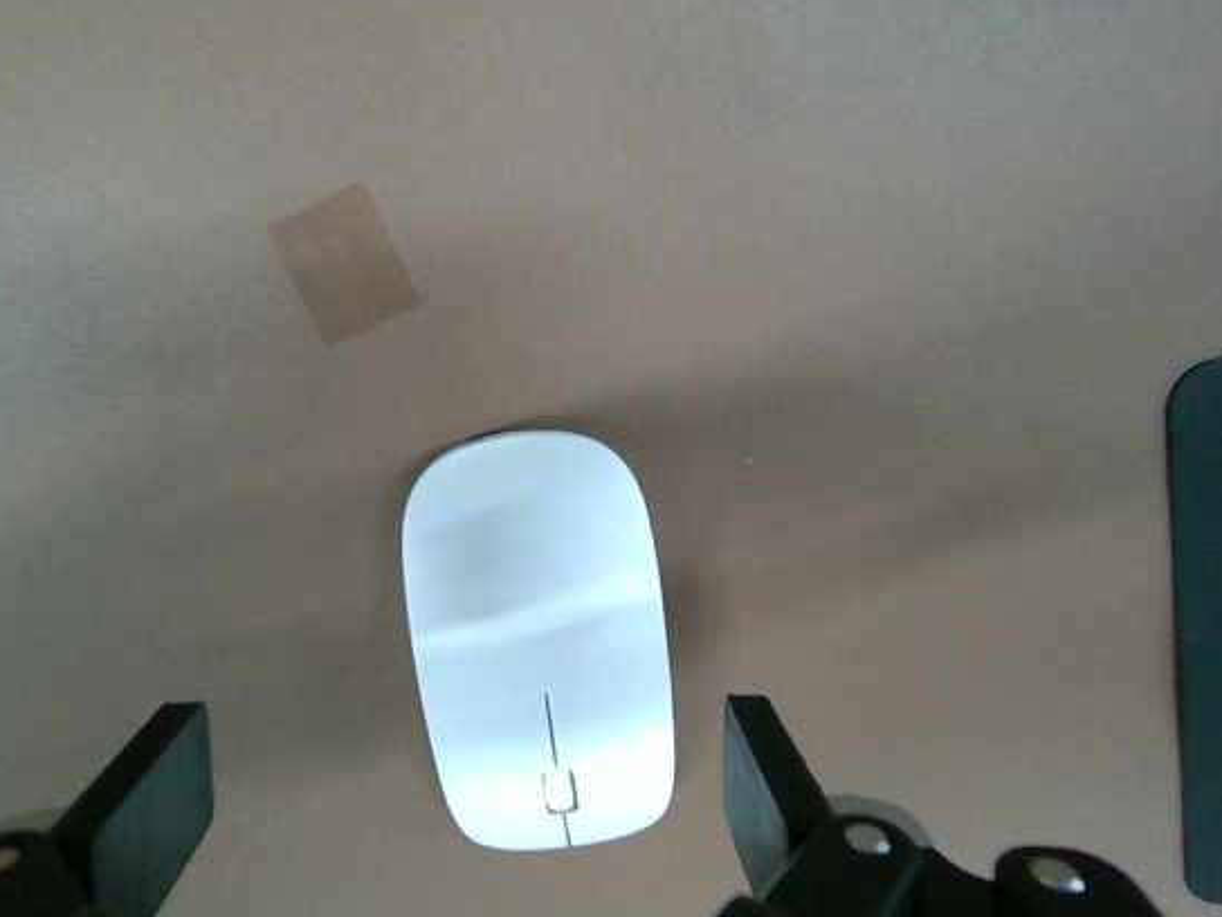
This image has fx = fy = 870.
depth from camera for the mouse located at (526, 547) about 8.0 in
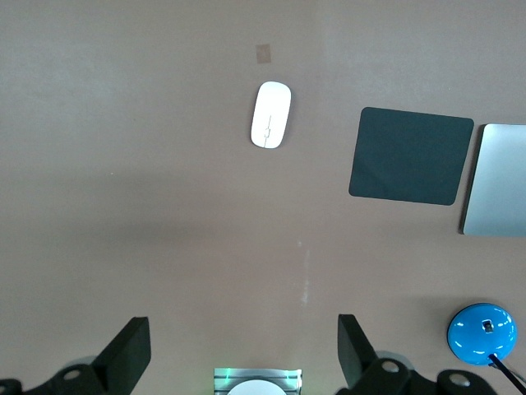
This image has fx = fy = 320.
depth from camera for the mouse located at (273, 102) about 21.5 in
